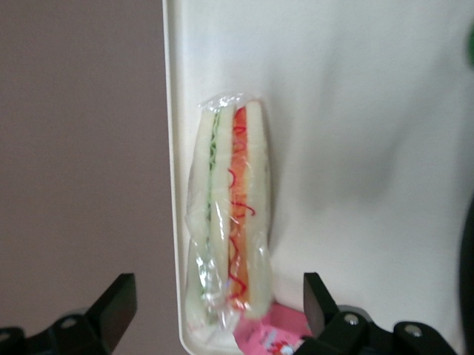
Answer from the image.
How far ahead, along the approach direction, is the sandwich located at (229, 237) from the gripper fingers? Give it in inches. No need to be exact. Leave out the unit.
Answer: 1
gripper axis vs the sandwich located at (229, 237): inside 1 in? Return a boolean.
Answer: true
